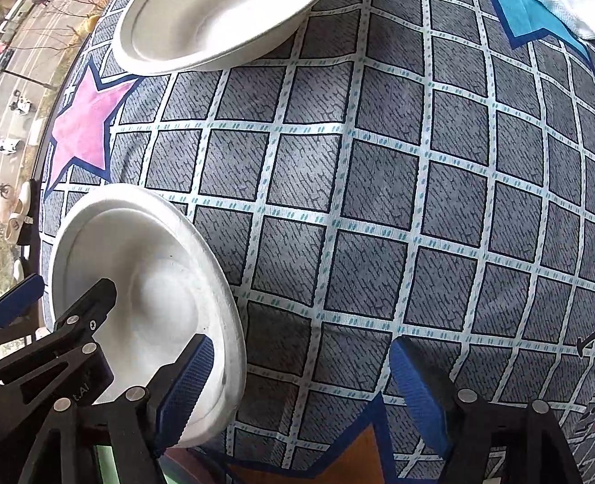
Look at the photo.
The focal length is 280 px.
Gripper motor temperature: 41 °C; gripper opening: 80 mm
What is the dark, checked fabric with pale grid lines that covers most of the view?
A tablecloth
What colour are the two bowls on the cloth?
White
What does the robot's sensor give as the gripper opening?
80 mm
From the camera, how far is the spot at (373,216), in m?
It's roughly 0.128 m from the lens.
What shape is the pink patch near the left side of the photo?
Star
